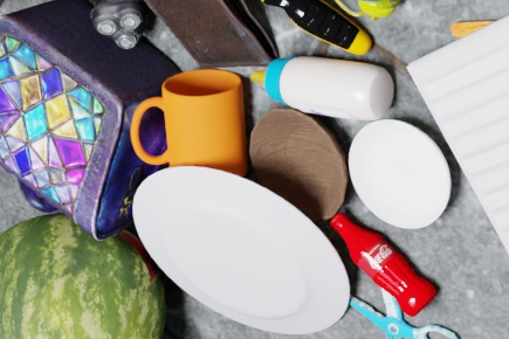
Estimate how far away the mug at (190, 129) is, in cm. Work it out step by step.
Opposite edges: (131, 122), (245, 122)
Actual span ≈ 11.2 cm
Span in pixels = 245 - 131 = 114 px
Focal length ≈ 1070 px
Depth = focal length * actual span / span in pixels = 1070 * 11.2 / 114 = 105.1 cm
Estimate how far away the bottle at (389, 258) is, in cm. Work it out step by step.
Opposite edges: (335, 216), (426, 306)
Actual span ≈ 12.1 cm
Span in pixels = sqrt((426 - 335)^2 + (306 - 216)^2) = 128 px
Depth = focal length * actual span / span in pixels = 1070 * 12.1 / 128 = 101.1 cm
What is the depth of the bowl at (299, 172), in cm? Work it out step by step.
Opposite edges: (253, 128), (347, 193)
Actual span ≈ 10.9 cm
Span in pixels = sqrt((347 - 253)^2 + (193 - 128)^2) = 114 px
Depth = focal length * actual span / span in pixels = 1070 * 10.9 / 114 = 102.3 cm
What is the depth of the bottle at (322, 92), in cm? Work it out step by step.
Opposite edges: (250, 77), (394, 94)
Actual span ≈ 13.2 cm
Span in pixels = sqrt((394 - 250)^2 + (94 - 77)^2) = 145 px
Depth = focal length * actual span / span in pixels = 1070 * 13.2 / 145 = 97.4 cm
